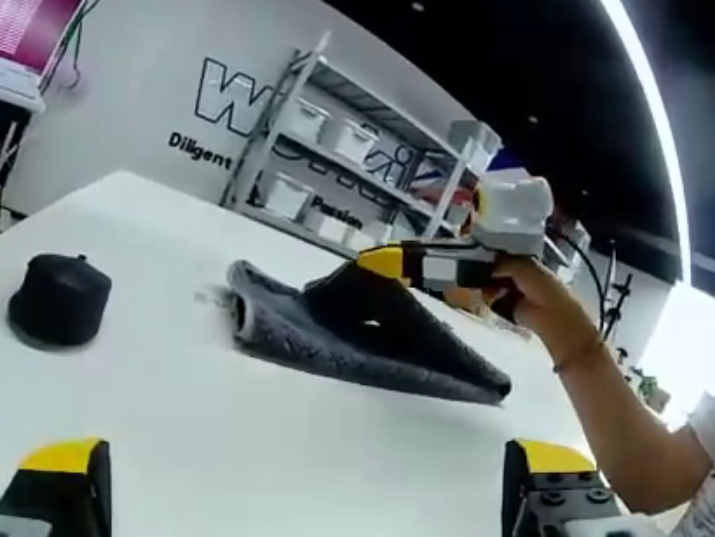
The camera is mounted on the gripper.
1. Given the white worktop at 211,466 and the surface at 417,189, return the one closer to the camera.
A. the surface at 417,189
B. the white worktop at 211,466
B.
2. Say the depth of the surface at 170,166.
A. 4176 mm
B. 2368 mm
B.
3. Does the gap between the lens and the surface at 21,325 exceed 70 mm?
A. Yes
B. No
A.
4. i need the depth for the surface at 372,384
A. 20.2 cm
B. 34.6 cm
B.
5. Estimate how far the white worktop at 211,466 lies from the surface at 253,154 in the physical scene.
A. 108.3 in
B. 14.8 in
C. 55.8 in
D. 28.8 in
A.
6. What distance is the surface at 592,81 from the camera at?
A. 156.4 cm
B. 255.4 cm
B.
